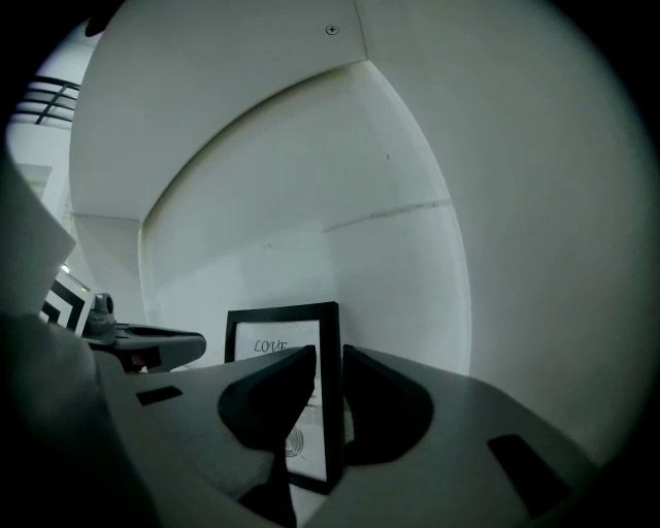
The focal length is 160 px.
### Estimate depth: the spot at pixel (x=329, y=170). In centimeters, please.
About 14.4 cm.

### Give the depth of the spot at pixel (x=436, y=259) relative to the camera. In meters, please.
I'd estimate 0.116 m.

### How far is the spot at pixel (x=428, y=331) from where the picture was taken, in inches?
That's 4.6 in.

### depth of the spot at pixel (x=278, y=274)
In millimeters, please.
I'd estimate 166 mm.

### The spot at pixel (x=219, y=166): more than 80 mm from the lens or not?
yes

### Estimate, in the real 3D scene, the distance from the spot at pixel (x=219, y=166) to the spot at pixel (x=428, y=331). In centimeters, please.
Roughly 35.1 cm in a straight line.

